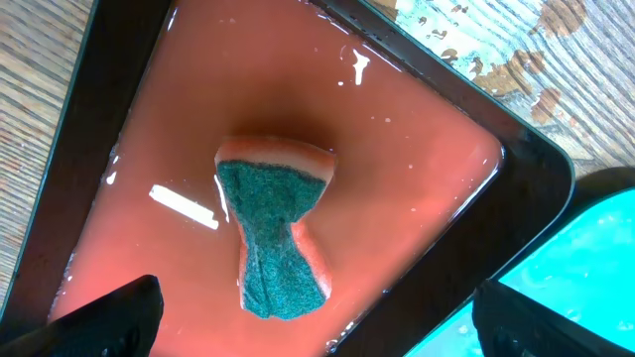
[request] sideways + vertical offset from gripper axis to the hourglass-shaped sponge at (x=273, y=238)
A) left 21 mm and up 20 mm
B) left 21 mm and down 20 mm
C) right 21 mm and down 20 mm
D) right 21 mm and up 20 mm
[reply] B
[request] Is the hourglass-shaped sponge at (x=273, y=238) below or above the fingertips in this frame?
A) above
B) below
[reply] A
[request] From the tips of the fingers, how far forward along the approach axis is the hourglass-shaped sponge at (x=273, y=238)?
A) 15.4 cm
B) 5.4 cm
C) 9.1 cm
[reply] B
